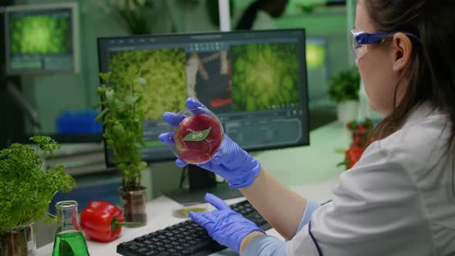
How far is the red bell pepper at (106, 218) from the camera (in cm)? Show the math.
Edges: (80, 224), (140, 224)
True size ≈ 14.7 cm
Size in pixels = 140 - 80 = 60 px
Focal length ≈ 560 px
Depth = focal length * true size / size in pixels = 560 * 14.7 / 60 = 137.2 cm
